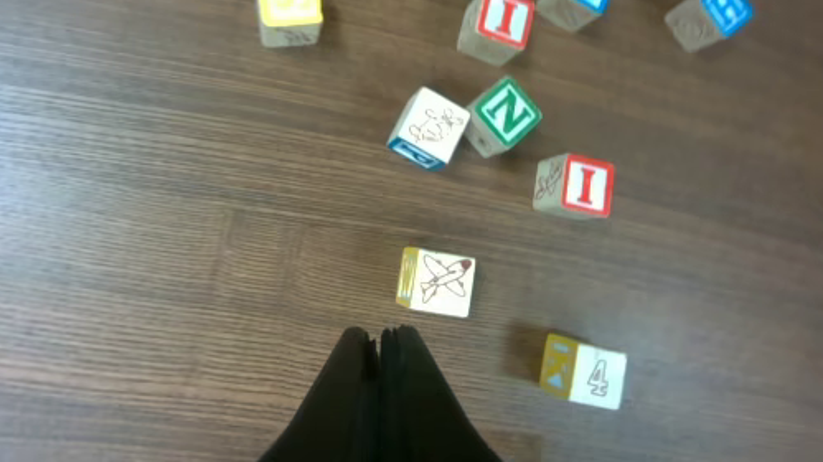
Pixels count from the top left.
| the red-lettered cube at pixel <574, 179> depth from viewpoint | 289 millimeters |
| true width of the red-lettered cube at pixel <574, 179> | 41 millimeters |
